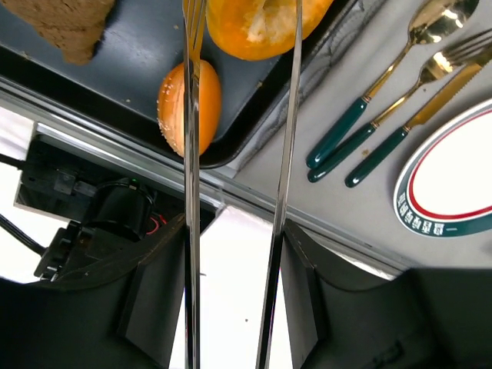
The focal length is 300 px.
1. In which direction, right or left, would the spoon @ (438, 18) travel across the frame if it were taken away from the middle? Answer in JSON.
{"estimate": "right"}
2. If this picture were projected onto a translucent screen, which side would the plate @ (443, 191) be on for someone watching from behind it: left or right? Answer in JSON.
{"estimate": "left"}
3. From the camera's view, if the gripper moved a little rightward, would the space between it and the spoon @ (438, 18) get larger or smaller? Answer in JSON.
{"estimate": "smaller"}
